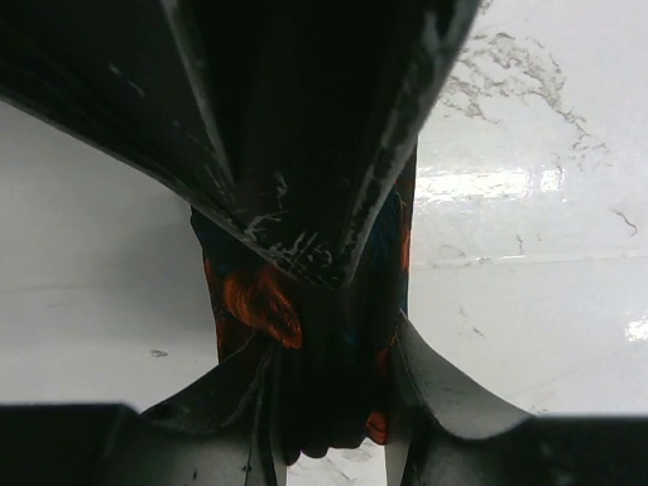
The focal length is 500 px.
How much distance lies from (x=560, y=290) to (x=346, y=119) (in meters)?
0.136

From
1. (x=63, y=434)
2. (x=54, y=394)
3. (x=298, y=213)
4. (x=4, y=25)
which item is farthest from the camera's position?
(x=54, y=394)

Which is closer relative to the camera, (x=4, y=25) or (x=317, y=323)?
(x=4, y=25)

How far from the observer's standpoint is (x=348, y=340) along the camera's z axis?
0.112 metres

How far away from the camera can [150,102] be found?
0.066 meters

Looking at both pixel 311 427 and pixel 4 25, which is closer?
pixel 4 25

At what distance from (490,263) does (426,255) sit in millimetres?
22

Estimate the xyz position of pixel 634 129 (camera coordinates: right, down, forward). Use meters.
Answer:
(0.094, -0.035, 0.146)

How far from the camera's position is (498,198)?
0.505 feet

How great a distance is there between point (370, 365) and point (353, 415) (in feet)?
0.042

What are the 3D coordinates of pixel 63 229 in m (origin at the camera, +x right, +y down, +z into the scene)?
(-0.078, -0.004, 0.152)

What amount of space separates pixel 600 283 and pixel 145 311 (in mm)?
155

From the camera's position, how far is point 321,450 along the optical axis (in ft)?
0.388

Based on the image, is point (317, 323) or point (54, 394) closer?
point (317, 323)

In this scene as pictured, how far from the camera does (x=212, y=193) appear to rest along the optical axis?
81mm

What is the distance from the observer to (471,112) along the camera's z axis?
0.143 m

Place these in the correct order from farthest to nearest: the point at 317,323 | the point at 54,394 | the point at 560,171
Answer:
the point at 54,394 > the point at 560,171 > the point at 317,323

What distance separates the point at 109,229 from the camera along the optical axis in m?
0.153

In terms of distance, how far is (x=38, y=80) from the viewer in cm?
6.3

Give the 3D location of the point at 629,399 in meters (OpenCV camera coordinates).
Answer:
(0.121, 0.062, 0.189)

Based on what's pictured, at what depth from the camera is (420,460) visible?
6.4 centimetres

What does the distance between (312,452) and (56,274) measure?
0.325ft

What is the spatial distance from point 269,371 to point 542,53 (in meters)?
0.114
